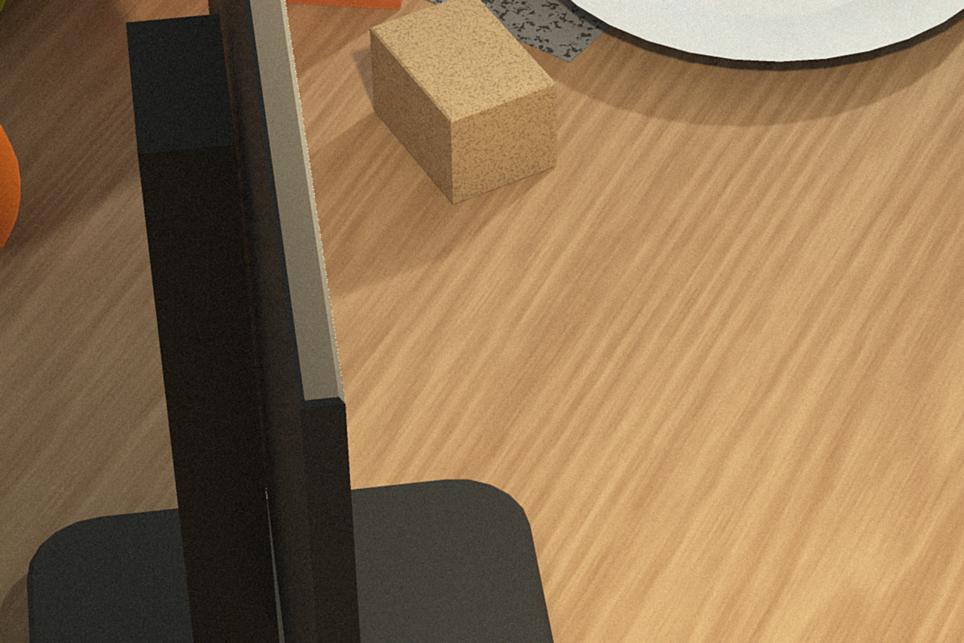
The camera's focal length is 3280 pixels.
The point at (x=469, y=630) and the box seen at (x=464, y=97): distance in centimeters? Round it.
The estimated distance from the box seen at (x=464, y=97) to the point at (x=469, y=630) is 24 cm.

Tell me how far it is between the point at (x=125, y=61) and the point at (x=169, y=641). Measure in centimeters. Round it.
Measured point to point, the point at (x=125, y=61) and the point at (x=169, y=641) are 32 cm apart.

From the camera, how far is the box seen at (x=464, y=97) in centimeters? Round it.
The z-distance from the camera to the box seen at (x=464, y=97) is 122 cm.

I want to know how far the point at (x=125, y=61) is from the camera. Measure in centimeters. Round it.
From the viewpoint of this photo, the point at (x=125, y=61) is 131 cm away.

